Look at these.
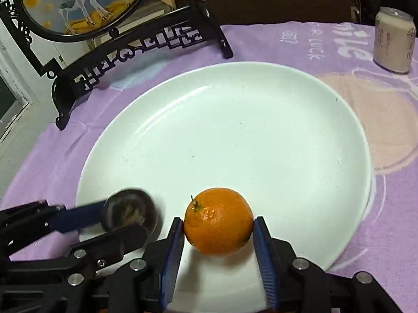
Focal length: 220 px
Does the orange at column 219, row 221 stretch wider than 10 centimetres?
no
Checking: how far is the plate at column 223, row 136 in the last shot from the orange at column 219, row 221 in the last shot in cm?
approx. 11.8 centimetres
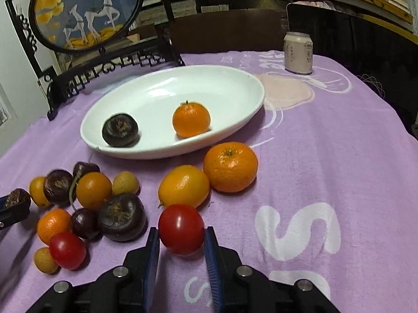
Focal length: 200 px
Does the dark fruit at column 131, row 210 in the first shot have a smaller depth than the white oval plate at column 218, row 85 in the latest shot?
yes
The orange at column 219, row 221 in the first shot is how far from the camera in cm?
approx. 11.1 centimetres
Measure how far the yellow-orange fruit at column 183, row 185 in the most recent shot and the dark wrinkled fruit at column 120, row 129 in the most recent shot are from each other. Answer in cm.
approx. 11.9 centimetres
